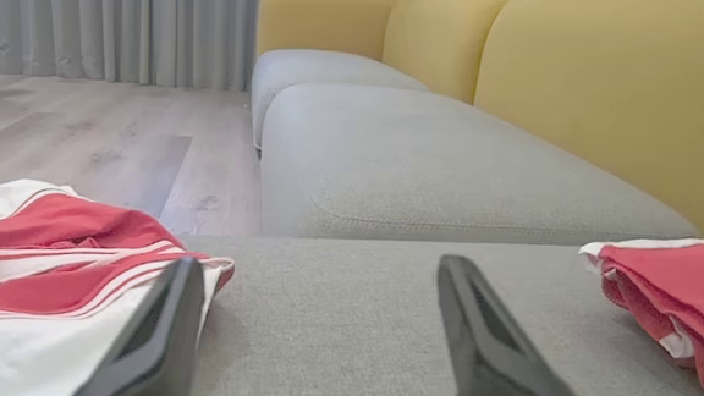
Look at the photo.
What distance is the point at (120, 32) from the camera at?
355 cm
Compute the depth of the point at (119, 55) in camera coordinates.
359 cm
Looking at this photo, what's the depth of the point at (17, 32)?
345 cm
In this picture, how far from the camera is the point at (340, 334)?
35 cm
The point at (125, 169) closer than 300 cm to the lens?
yep
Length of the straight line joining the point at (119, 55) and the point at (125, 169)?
195 cm
